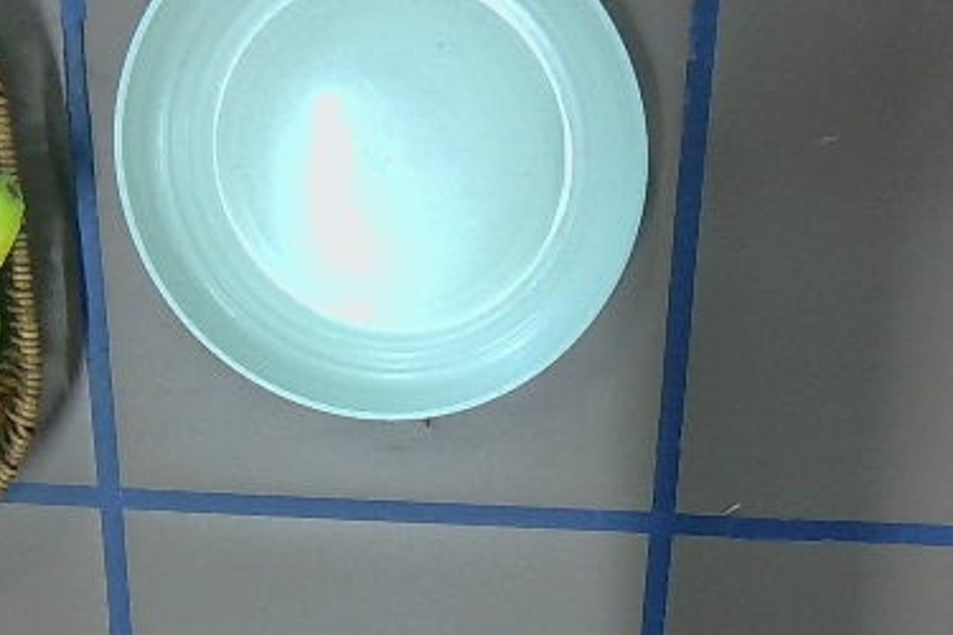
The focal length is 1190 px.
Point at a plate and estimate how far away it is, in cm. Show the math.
Location: (379, 130)
Opposite edges: (115, 148), (646, 148)
Apparent span = 646 - 115 = 531 px
Real span ≈ 19.6 cm
Depth = focal length × real span / apparent span = 1190 × 19.6 / 531 = 43.9 cm
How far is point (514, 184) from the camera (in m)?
0.454
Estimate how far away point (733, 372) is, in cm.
48.3
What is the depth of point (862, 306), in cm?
47.2
